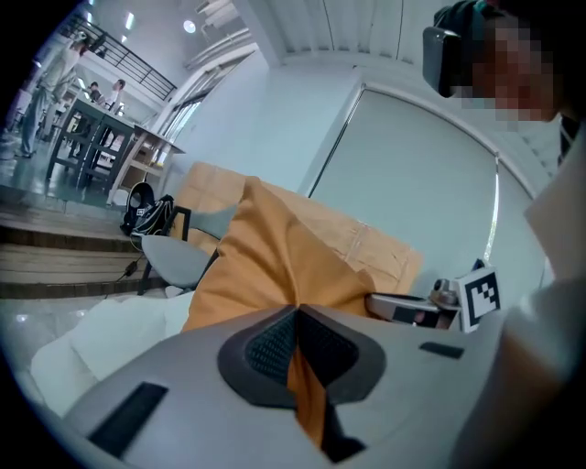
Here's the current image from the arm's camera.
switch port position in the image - Not in frame
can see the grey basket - No
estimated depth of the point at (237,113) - 117.2 cm
